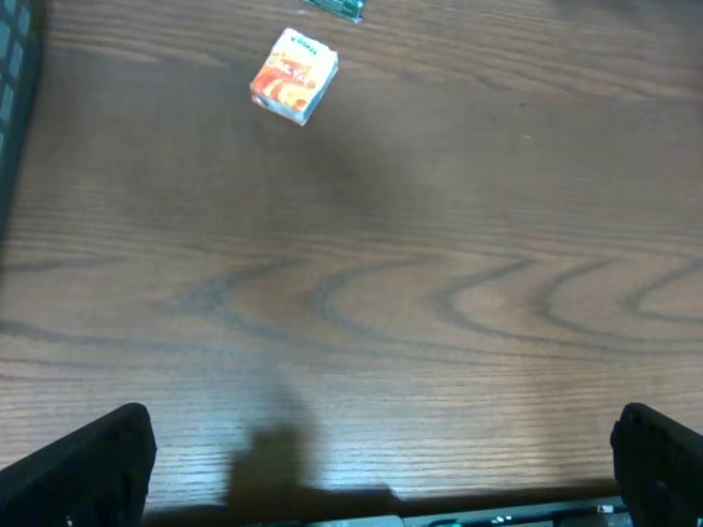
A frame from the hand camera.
Query: I'm wondering how far the point at (243, 212) is from the point at (633, 202). (in cm)
Result: About 38.7 cm.
Query: What's the depth of the point at (274, 169) in this frame in cm?
Result: About 42.9 cm.
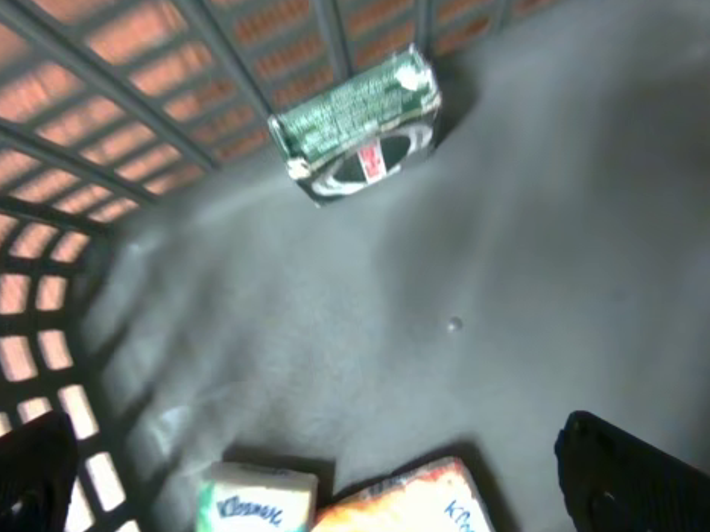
Query: I'm wondering how far the point at (192, 122) is from the point at (116, 516). (in cm)
Result: About 18.1 cm.
Query: What's the depth of the point at (408, 458) in this frame in cm?
Result: About 23.8 cm.
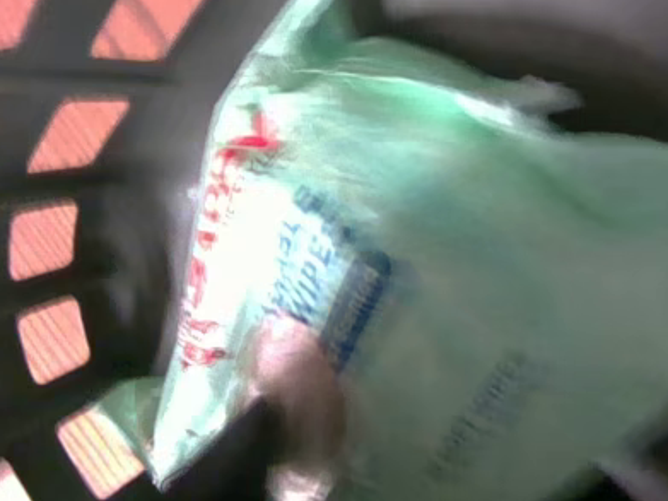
Query: I'm wondering how far the point at (212, 359) is from the point at (395, 310). (in cm)
Result: About 3.7 cm.
Query: What's the depth of the point at (36, 111) in this frame in cm?
Result: About 9.0 cm.
